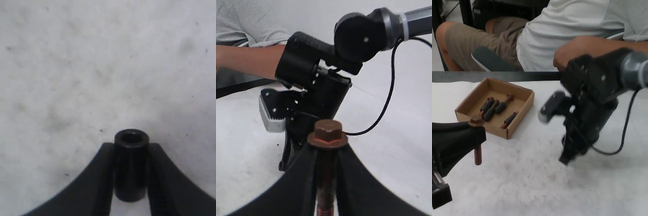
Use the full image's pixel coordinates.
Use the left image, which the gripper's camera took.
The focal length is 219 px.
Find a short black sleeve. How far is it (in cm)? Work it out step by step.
Position in the image: (131, 159)
Endpoints: (131, 129), (131, 202)
Size in the image = 202 - 129 = 73 px
True size: about 3.7 cm
Distance = focal length * true size / size in the image = 219 * 3.7 / 73 = 11.1 cm
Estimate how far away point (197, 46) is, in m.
0.169
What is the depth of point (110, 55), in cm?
17.2
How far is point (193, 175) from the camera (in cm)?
18.0
